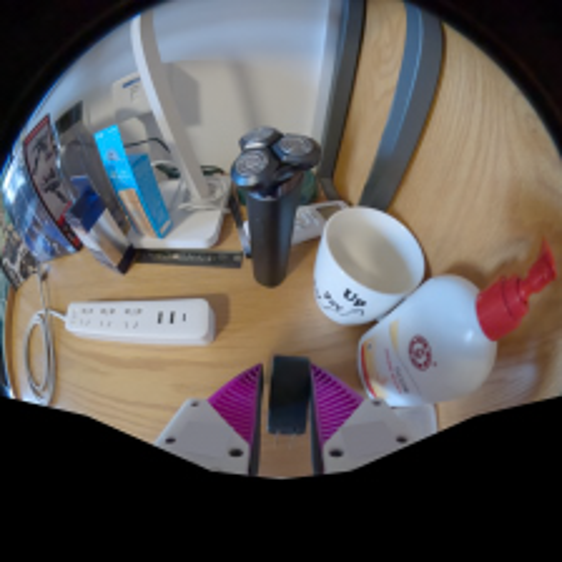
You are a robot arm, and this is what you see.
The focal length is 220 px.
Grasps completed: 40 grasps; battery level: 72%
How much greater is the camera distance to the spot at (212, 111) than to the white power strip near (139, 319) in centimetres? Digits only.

7.6

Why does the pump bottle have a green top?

The pump top is actually red, not green.

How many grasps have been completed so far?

40 grasps

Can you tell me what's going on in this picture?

A gripper with purple ridged fingers holds a dark block over a wooden desk with a shaver, a white cup, a pump bottle and a power strip on it.

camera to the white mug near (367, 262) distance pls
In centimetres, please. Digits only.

21.5

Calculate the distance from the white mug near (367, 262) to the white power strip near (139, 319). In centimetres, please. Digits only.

24.6

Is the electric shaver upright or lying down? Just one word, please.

Upright

